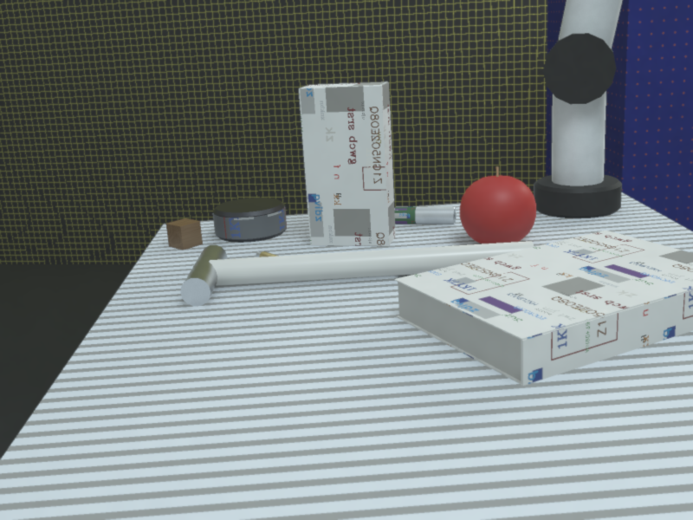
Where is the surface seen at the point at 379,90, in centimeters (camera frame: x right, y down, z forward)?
(3.4, -17.3, 83.5)

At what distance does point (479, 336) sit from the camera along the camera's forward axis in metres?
0.579

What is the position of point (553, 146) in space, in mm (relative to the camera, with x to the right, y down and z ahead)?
(244, -133, 966)

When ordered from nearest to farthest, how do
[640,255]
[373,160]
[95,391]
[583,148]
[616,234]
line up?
[95,391]
[640,255]
[616,234]
[373,160]
[583,148]

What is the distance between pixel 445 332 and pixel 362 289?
0.147 metres

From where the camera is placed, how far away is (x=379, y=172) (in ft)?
2.823

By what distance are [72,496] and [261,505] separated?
0.107 metres

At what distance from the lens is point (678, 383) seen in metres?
0.531

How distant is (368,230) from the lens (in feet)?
2.895

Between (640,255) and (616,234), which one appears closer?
(640,255)

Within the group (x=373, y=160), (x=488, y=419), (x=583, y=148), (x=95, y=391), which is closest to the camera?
(x=488, y=419)

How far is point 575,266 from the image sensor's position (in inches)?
26.40

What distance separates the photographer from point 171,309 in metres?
0.728

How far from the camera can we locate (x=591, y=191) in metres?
0.934

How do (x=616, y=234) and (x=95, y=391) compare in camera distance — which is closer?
(x=95, y=391)

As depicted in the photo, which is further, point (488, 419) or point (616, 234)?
point (616, 234)

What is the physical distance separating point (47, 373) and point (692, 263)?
2250 millimetres

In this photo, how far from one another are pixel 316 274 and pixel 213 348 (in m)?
0.165

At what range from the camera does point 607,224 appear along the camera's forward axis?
0.917 metres

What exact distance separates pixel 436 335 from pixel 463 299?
0.039m

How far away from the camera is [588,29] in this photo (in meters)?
0.901

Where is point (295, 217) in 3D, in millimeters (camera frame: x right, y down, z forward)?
(-64, -53, 1035)

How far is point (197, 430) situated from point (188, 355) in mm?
123
